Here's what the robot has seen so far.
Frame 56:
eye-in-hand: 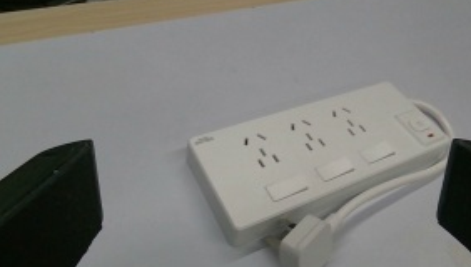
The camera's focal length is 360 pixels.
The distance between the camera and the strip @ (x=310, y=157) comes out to 11.0 inches.
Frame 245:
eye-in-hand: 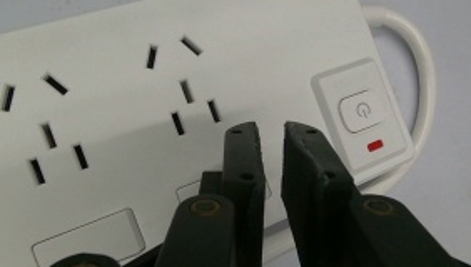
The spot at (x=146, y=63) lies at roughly 4.6 inches from the camera.
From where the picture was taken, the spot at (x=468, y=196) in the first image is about 3.3 inches away.
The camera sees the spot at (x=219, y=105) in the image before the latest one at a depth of 13.6 inches.
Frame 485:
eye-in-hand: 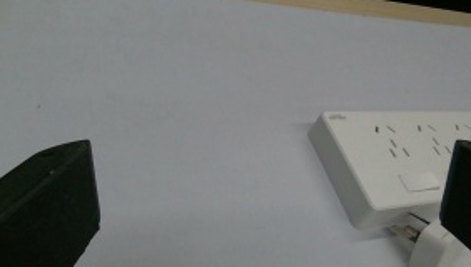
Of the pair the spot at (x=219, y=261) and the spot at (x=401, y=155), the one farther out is the spot at (x=401, y=155).
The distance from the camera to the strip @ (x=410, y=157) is 10.3 inches.
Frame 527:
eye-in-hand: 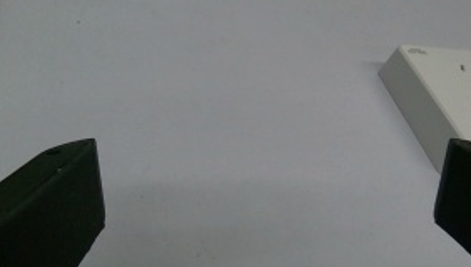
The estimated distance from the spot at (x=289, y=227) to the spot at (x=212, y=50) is 4.7 inches.
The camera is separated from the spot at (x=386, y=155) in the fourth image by 8.1 inches.
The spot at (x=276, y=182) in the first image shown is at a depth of 10.2 inches.
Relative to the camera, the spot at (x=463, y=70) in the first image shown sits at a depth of 16.8 inches.
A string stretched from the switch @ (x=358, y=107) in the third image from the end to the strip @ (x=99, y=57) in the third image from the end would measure 3.5 inches.
